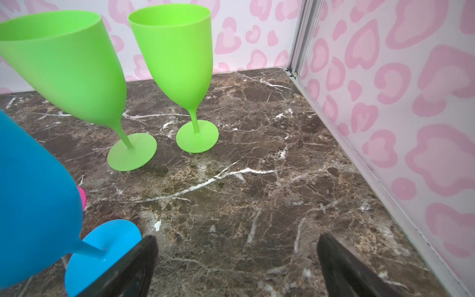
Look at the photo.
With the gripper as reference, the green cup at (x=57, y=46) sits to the left.
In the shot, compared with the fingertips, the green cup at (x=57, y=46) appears higher.
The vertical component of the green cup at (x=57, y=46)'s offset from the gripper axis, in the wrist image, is 9.6 centimetres up.
